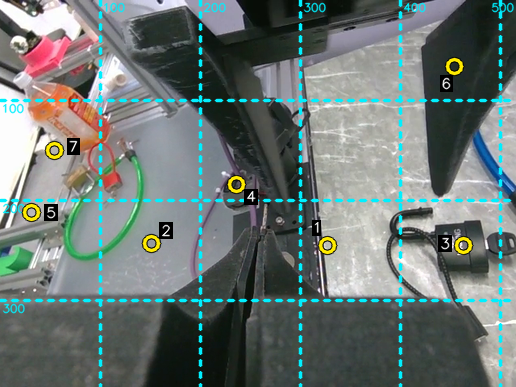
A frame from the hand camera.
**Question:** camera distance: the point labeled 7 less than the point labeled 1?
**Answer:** no

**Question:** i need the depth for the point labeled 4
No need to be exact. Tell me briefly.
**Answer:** About 57 centimetres.

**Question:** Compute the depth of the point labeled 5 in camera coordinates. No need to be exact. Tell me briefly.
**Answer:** Roughly 237 centimetres.

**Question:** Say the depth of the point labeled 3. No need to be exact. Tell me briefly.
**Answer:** The depth is 37 centimetres.

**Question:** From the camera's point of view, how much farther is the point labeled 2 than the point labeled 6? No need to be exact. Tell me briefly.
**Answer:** About 46 centimetres.

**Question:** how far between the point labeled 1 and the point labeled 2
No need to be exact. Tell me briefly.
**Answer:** It's about 30 centimetres.

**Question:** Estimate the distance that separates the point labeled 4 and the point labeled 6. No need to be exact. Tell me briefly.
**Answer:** Around 45 centimetres, point to point.

